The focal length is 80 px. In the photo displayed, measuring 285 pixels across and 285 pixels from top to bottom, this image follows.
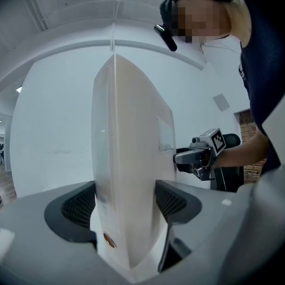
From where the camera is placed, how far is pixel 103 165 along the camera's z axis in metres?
0.065

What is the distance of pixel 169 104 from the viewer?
650mm

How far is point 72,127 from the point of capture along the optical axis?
42.8 centimetres

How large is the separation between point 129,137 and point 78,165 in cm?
55.4

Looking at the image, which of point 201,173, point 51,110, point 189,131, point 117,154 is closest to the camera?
point 117,154

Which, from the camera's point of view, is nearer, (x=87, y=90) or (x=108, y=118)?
(x=108, y=118)

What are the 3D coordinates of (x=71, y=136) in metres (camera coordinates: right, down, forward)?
(-0.459, -0.037, 0.423)

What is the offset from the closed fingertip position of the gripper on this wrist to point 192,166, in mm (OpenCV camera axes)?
(184, 31, 161)

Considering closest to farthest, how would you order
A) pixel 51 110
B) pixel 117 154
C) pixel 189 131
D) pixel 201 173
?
pixel 117 154, pixel 201 173, pixel 51 110, pixel 189 131

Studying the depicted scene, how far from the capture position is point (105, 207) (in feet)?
0.212

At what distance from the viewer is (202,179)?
22.9 cm

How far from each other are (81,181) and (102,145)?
570 millimetres

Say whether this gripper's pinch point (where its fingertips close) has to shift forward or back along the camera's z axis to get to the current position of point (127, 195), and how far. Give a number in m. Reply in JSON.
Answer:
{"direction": "back", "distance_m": 0.046}

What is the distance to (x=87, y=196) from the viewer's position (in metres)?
0.057

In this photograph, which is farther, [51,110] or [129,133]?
[51,110]

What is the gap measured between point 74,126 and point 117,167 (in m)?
0.576

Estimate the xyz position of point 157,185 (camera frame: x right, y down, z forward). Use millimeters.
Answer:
(17, 46, 86)

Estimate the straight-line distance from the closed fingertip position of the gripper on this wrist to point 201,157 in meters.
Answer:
0.210

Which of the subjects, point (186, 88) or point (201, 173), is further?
point (186, 88)

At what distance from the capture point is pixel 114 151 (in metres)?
0.060

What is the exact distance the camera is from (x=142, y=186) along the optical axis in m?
0.082

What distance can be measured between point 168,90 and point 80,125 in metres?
0.749

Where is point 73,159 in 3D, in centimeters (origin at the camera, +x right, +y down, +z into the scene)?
(-43.6, 11.4, 42.4)

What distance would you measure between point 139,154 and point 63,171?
0.628 meters

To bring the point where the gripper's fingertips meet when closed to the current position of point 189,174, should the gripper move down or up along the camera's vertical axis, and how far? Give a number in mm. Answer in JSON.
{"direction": "down", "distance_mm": 209}

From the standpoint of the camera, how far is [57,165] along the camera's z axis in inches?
14.97

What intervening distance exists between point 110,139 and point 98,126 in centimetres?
2.5
